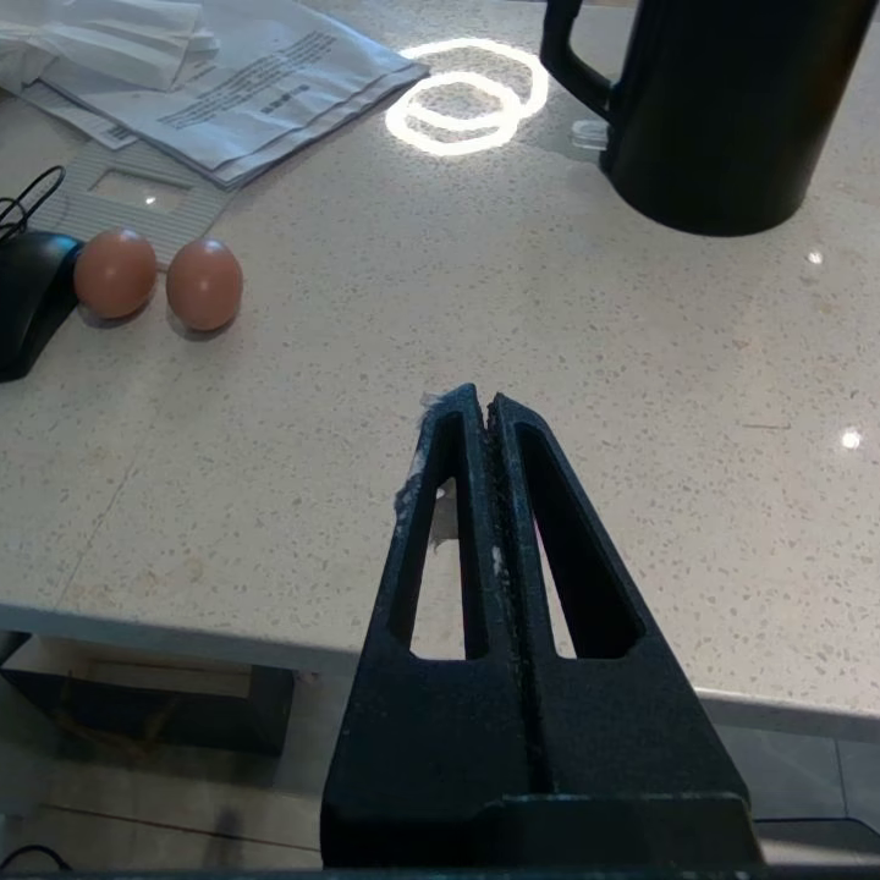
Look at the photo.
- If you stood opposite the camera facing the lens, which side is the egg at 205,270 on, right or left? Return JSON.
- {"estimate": "right"}
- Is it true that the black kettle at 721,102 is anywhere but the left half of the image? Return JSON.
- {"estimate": "yes"}
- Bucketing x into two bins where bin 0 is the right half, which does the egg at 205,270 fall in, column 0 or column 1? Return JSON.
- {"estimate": "column 1"}
